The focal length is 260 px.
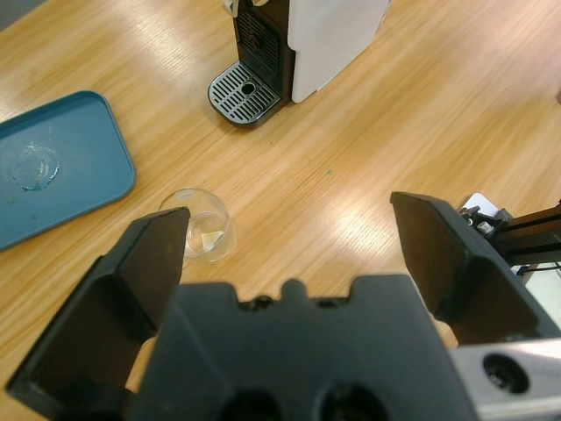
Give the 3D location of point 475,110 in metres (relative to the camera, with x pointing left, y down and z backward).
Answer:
(-0.297, -0.183, -0.406)

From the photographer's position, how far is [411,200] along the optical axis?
101 mm

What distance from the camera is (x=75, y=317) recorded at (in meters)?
0.06

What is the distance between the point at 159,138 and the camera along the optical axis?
1.182ft

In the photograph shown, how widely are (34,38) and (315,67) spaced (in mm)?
434

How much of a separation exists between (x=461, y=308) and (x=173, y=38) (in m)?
0.50

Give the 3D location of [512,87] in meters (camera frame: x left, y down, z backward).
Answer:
(-0.375, -0.233, -0.421)

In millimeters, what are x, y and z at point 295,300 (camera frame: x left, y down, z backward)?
(-2, 16, -56)

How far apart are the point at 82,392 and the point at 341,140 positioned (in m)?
0.38

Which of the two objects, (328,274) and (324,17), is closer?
(324,17)

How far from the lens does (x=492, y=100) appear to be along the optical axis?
16.24 inches

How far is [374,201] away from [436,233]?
0.29m

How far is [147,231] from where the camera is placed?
0.285 feet

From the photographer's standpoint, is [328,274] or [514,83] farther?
[514,83]

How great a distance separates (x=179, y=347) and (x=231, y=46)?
0.47m

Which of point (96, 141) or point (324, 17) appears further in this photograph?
point (96, 141)

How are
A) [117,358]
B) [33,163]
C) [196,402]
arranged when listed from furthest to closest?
[33,163] → [117,358] → [196,402]

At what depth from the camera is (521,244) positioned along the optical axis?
0.914ft

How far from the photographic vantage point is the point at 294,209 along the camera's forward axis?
0.35 meters

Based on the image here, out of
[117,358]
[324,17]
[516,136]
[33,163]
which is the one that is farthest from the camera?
[516,136]

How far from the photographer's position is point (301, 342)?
0.05m

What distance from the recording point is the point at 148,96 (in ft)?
1.22

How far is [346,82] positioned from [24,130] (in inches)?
18.26
